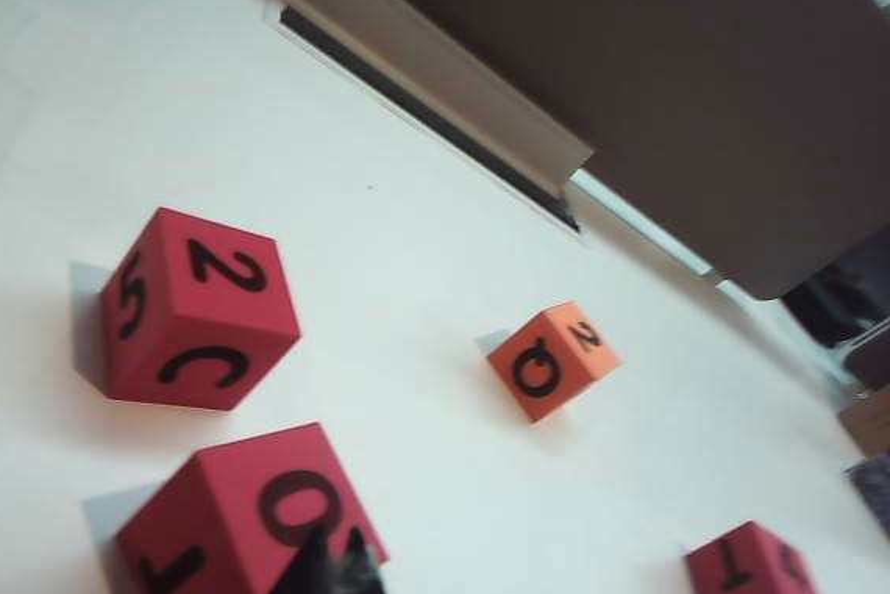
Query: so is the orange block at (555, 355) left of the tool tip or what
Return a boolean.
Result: false
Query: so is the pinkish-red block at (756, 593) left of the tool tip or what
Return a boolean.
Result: false
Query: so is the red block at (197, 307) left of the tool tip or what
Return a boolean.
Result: true
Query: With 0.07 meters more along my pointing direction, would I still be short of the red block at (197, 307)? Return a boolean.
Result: true
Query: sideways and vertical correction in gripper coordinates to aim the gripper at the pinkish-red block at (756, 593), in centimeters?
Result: 20.5 centimeters to the right; 27.3 centimeters down
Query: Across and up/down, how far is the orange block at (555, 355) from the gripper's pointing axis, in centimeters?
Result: 9.7 centimeters to the right; 17.0 centimeters down
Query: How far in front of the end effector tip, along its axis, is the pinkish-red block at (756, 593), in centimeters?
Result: 20.0 centimeters
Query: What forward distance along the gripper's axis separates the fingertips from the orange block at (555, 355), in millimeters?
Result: 282 millimeters
